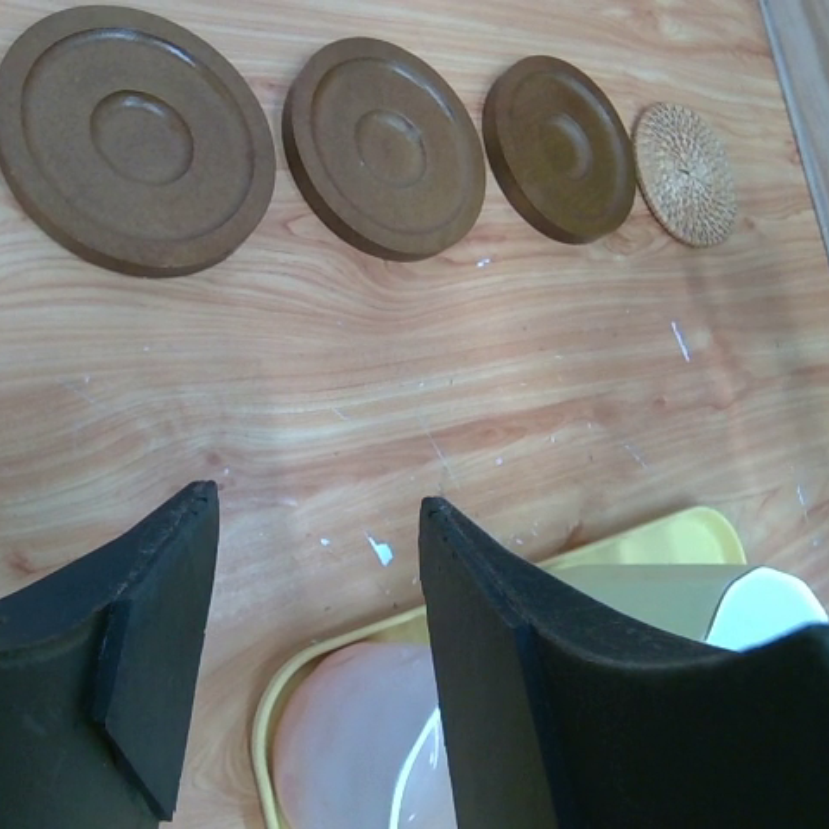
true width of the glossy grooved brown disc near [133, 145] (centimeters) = 10.8
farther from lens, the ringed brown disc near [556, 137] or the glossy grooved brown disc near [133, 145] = ringed brown disc
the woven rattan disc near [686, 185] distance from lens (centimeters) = 43.4
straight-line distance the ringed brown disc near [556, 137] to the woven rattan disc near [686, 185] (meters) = 0.116
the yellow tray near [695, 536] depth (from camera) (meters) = 0.381
